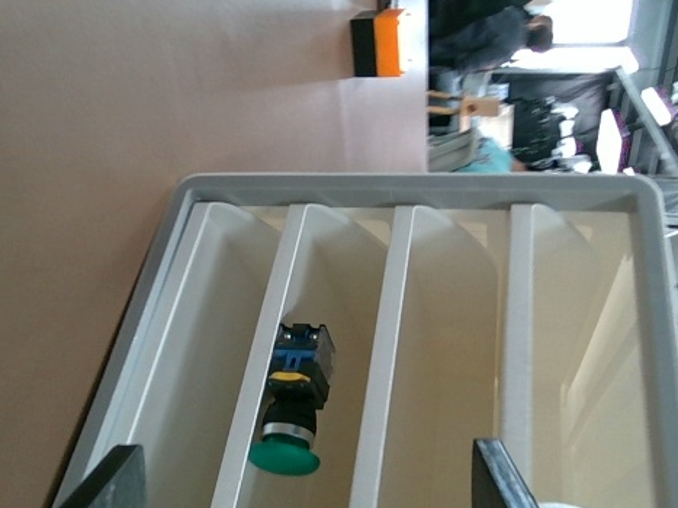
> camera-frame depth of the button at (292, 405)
30.4 cm
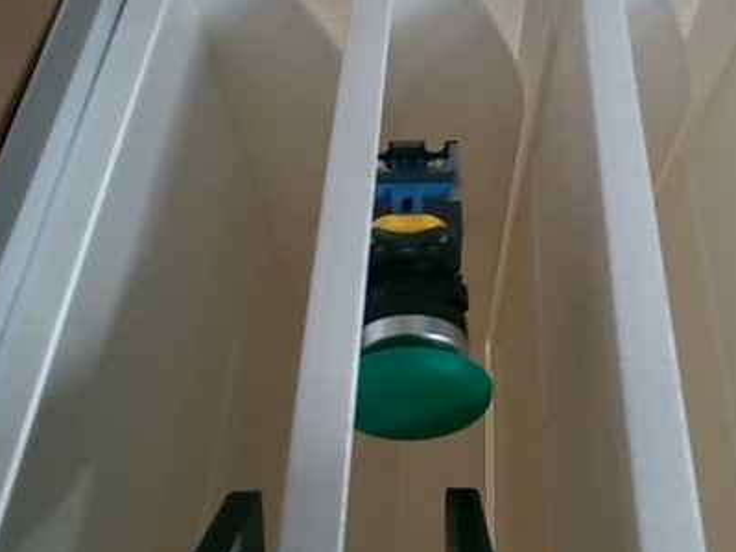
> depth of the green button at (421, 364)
16.5 cm
